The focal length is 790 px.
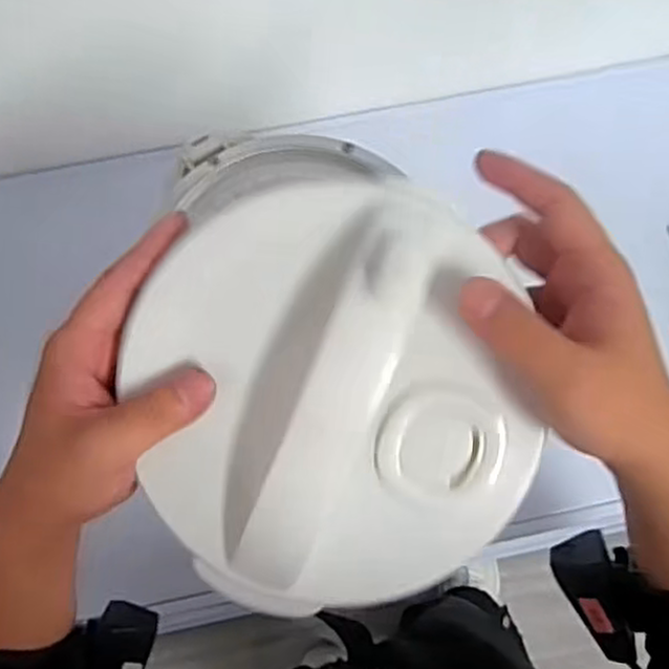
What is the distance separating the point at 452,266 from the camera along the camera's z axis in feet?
1.186

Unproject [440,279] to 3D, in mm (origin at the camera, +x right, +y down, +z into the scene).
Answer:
(49, -24, 360)

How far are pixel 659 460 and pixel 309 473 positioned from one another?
0.158m

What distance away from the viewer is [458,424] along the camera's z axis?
36.7 centimetres

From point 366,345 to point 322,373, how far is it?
23 mm

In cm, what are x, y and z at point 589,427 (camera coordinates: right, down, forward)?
(11.2, 4.2, 34.3)

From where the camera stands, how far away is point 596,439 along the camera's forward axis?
0.344 meters

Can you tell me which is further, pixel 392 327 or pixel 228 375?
pixel 228 375

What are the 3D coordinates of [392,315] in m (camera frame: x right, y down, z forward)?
(0.025, -0.007, 0.339)

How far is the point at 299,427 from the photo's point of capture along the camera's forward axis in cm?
34.1

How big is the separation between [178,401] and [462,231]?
15.5 cm

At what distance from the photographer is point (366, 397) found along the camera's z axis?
34.1cm

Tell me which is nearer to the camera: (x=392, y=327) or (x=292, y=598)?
(x=392, y=327)

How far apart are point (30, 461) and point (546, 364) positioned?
24.4 cm

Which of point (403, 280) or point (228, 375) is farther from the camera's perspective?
point (228, 375)

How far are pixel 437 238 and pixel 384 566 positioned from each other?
0.162 meters

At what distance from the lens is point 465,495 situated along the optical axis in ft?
1.225

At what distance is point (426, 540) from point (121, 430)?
6.12 inches

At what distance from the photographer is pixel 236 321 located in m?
0.374

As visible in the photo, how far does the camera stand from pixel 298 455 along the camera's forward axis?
0.346m

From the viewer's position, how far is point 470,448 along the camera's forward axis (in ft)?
1.211
